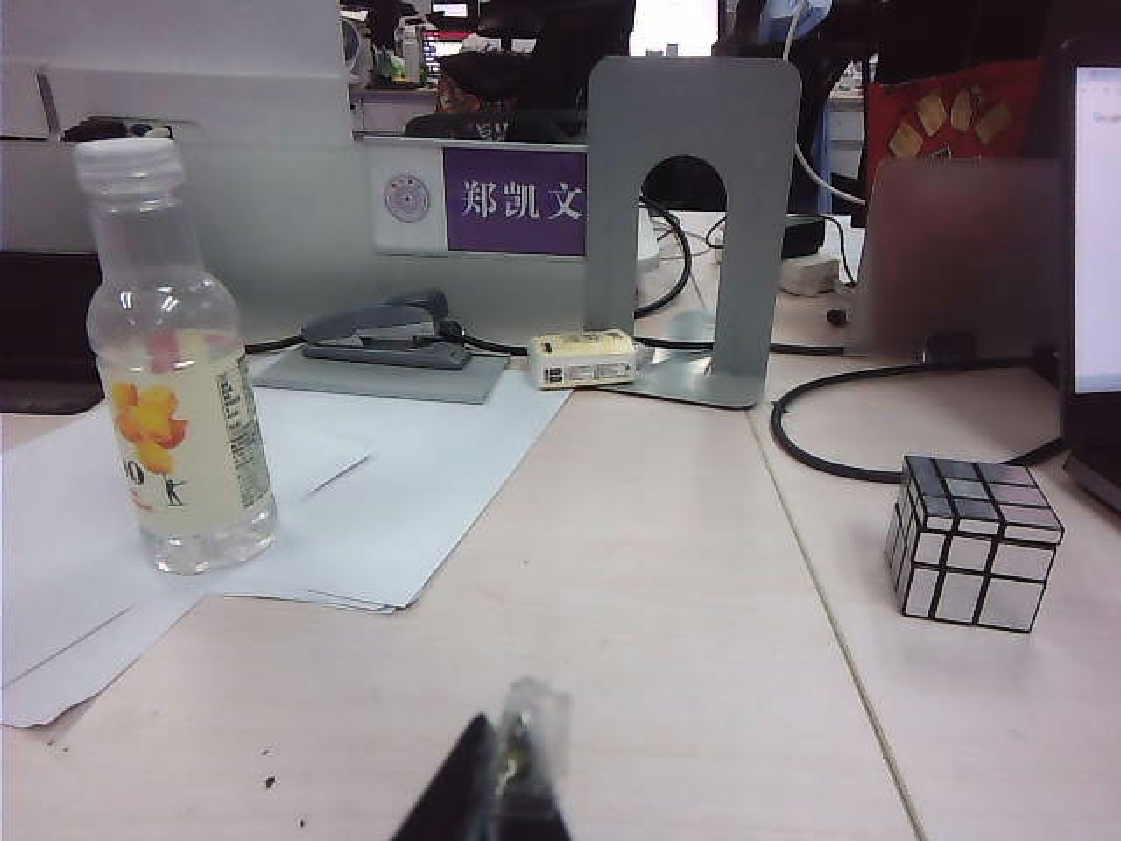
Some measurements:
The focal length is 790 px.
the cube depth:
35 cm
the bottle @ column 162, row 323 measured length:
20 cm
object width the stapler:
5 cm
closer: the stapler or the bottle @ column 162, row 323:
the bottle
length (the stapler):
11 cm
